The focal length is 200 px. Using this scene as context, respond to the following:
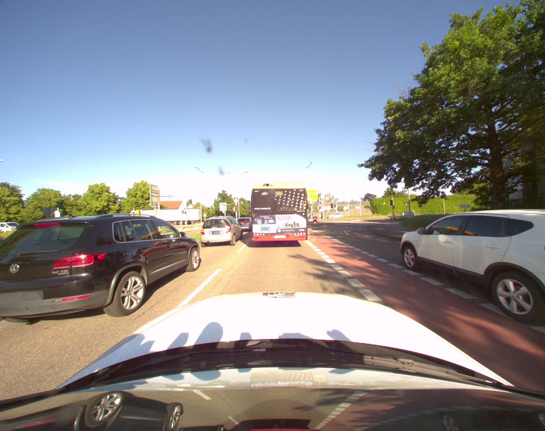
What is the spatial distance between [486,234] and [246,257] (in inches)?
241

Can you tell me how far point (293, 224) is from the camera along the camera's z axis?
9.18m

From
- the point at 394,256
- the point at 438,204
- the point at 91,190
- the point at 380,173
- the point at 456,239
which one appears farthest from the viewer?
the point at 438,204

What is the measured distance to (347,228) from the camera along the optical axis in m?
21.3

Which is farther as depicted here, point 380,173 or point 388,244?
point 380,173

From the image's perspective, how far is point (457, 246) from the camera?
392cm

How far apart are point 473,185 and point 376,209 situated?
5092 cm

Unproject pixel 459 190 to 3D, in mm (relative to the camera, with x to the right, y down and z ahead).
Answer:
(14612, -1831, 16247)

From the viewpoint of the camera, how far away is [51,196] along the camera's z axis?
179ft

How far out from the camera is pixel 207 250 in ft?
31.6

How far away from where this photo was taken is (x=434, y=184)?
50.7 feet

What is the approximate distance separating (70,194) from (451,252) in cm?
8469

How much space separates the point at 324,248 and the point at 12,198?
283ft

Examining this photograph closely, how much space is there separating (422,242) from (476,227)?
56.5 inches

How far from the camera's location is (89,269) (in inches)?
112

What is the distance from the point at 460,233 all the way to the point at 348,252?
441 centimetres

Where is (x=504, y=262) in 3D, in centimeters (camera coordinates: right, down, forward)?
(339, 71, 303)

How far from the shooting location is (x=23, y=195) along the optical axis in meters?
62.0

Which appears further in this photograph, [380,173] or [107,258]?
[380,173]

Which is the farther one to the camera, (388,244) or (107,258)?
(388,244)

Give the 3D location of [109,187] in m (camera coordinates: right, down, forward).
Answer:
(-48.57, -7.58, 59.37)

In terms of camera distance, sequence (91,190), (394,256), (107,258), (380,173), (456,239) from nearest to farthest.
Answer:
(107,258), (456,239), (394,256), (380,173), (91,190)

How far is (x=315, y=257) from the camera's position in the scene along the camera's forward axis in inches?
285
